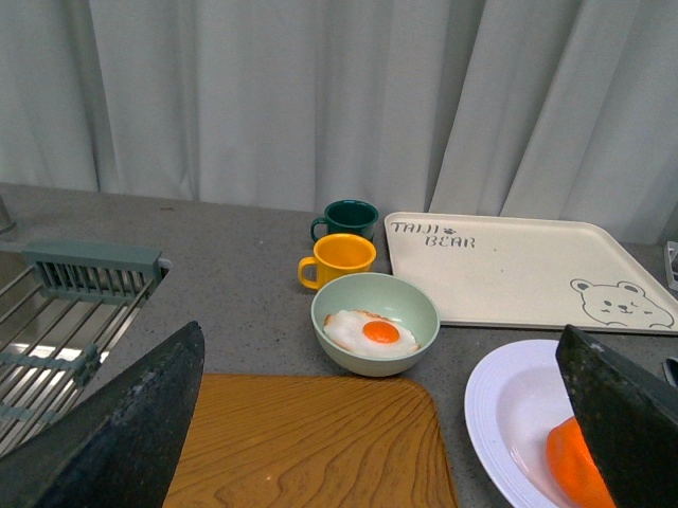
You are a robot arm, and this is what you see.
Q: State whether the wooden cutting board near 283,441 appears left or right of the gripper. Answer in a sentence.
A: To grasp the wooden cutting board near 283,441, the jaws have to slide left.
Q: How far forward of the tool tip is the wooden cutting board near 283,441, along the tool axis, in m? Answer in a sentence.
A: The approach-axis offset between the TCP and the wooden cutting board near 283,441 is 0.156 m.
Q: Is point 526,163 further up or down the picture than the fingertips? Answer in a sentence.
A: Point 526,163 is further up in the picture.
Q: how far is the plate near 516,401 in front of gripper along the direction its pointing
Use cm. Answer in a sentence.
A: The gripper's remaining advance to be level with the plate near 516,401 is 20.9 cm.
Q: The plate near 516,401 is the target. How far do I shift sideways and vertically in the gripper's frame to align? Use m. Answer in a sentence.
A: To center the plate near 516,401 on the tool axis, the gripper moves 0.165 m right and 0.260 m down.
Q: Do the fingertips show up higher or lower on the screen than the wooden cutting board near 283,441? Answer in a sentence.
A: In the image, the fingertips appear higher than the wooden cutting board near 283,441.
